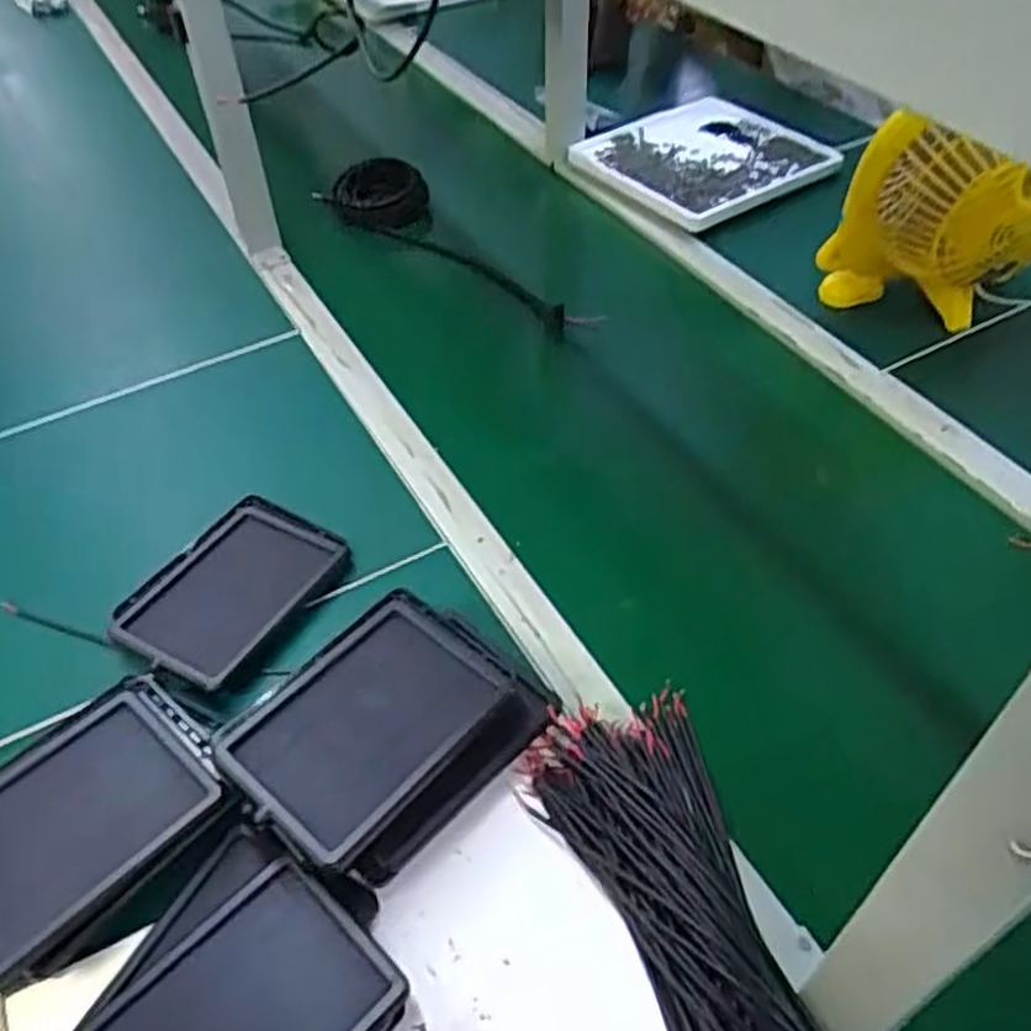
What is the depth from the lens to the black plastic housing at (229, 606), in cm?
72.4
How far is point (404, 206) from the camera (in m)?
1.137
